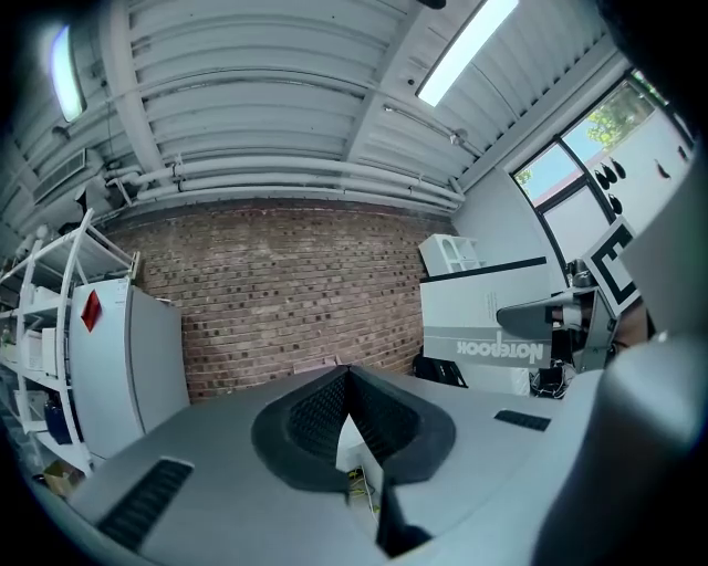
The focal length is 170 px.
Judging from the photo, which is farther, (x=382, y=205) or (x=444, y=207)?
(x=444, y=207)

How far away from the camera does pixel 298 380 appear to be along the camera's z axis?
8.6 cm

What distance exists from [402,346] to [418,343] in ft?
0.659

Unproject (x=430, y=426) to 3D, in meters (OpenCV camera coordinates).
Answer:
(0.029, 0.052, 0.046)

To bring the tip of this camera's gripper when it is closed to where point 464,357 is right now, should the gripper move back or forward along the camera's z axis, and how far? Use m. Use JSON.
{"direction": "forward", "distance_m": 0.104}

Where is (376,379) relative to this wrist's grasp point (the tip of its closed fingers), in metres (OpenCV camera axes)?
(0.006, 0.002, -0.023)

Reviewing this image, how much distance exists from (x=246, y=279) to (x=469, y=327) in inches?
53.12

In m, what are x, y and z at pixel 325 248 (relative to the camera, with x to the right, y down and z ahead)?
(-0.232, -0.314, 1.467)

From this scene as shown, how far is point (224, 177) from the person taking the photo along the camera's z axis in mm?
1034

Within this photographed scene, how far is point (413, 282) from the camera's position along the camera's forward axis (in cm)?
169.6

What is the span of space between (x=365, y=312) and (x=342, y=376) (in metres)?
1.323

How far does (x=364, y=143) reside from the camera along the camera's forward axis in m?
1.274

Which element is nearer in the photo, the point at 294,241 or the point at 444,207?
the point at 294,241

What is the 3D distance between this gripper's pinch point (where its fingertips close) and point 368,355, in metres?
1.296

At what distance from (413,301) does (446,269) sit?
0.464m

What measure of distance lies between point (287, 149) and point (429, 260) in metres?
1.859

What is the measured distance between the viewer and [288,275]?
1269 millimetres

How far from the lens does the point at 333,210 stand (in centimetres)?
164.7

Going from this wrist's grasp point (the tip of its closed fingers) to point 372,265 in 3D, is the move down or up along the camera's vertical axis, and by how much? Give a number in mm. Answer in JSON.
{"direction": "up", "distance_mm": 219}

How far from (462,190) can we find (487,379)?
2.587m

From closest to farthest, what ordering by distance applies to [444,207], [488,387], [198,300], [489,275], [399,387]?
[399,387] < [489,275] < [198,300] < [488,387] < [444,207]

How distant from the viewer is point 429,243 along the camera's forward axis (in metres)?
1.677

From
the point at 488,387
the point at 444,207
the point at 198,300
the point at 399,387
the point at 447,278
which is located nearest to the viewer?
the point at 399,387

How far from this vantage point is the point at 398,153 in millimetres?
1604

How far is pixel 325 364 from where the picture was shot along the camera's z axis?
45.33 inches

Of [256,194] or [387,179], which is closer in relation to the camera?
[256,194]

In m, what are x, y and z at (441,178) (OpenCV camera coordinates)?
(1.349, -1.568, 2.079)
